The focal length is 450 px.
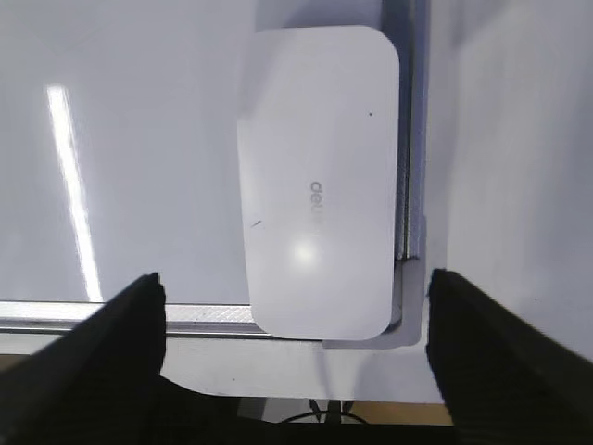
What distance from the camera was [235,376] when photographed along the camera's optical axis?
265 millimetres

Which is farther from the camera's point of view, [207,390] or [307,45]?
[207,390]

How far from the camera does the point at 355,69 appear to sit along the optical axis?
0.17 metres

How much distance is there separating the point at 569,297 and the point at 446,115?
110 mm

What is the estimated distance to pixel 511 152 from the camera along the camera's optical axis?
207mm

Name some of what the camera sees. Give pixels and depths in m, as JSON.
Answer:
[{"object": "white oblong rounded plastic eraser", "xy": [320, 181], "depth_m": 0.178}]

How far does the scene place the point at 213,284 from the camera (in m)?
0.24

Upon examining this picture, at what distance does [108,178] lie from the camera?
0.23 meters

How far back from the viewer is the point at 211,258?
0.772 feet

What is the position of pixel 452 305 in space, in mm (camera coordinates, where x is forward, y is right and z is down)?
(102, 34, 22)

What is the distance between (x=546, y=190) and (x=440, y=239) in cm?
5.2

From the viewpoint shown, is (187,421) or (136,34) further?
(187,421)

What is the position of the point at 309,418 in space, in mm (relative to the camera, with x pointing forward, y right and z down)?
(275, 7, 128)

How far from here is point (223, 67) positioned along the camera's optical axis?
20.5 cm

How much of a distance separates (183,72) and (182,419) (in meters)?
0.20

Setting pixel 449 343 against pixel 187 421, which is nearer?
pixel 449 343

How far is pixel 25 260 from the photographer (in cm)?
24.7

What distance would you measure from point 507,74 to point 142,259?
0.20 meters
